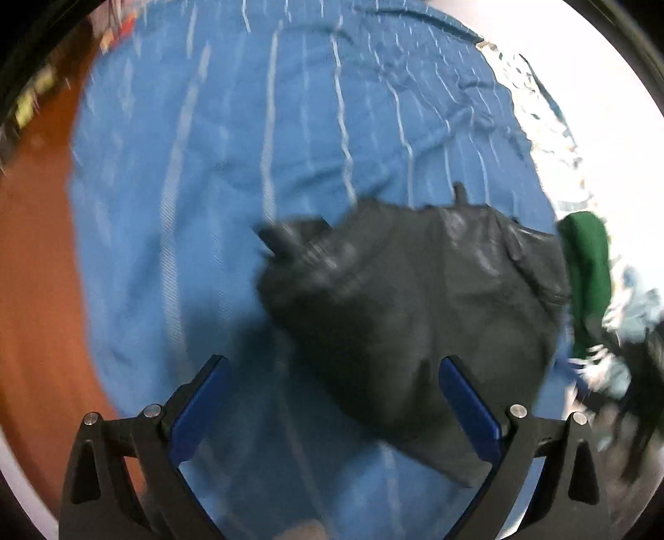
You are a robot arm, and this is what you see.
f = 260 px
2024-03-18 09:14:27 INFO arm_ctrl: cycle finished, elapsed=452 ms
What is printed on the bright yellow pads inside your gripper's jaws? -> The pads are blue, not yellow, and no print is visible.
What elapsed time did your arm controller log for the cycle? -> 452 ms
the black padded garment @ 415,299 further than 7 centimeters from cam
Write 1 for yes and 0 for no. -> 1
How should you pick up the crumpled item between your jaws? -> Pinch a raised fold of it gently and lift slowly so you don't drag the fabric beneath.
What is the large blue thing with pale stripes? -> It is a striped cloth, which looks like a bed cover.
